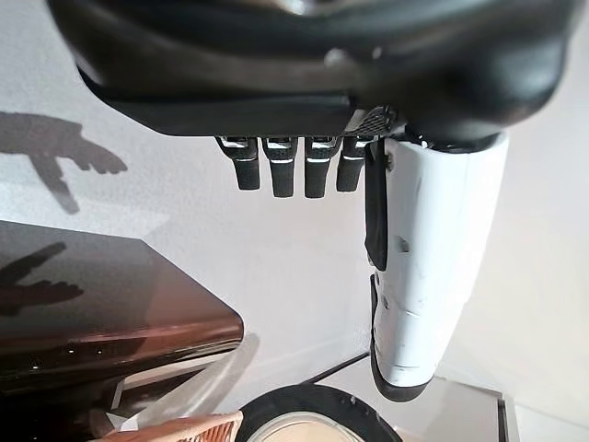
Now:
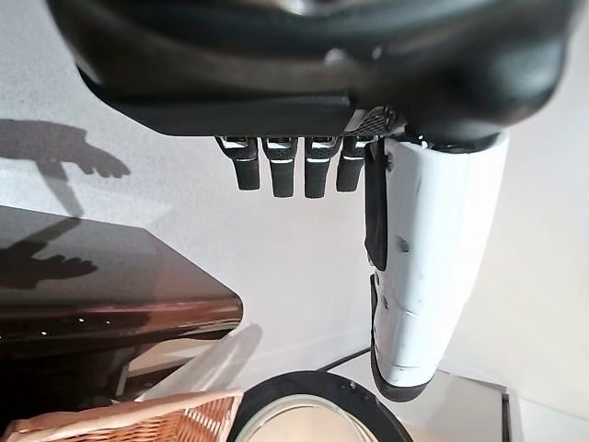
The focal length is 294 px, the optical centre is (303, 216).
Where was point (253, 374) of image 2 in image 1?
[251, 383]
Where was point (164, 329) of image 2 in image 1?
[159, 355]
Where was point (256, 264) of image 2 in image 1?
[254, 272]
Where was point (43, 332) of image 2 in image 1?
[34, 367]
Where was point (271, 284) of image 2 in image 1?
[269, 291]
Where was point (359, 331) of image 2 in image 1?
[357, 335]
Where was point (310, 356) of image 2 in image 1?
[309, 363]
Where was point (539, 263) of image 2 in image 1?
[538, 271]
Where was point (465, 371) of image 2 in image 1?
[462, 377]
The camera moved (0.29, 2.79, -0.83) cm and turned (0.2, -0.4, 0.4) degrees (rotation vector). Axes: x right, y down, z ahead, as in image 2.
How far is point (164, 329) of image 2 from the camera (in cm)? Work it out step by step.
In image 1: (159, 355)
Lens distortion: small
With the camera's turn undone = (159, 355) rotated by (-0.2, 0.4, -0.4) degrees = (162, 357)
Disparity in y = 357 − 329 = 28 px
Pixels from centre = 357 − 216 = 141 px
Depth = (focal length × move down − pixels from centre × move ahead) ÷ disparity = (294 × 2.79 − 141 × (-0.83)) ÷ 28 = (820.26 − (-117.03)) ÷ 28 = 937.29 ÷ 28 = 33.5 cm
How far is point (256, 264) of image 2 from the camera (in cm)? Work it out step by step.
In image 1: (254, 272)
Lens distortion: small
With the camera's turn undone = (254, 272) rotated by (-0.2, 0.4, -0.4) degrees = (256, 273)
Disparity in y = 273 − 264 = 9 px, too small to triangulate
Estimated depth ≈ 89.5 cm
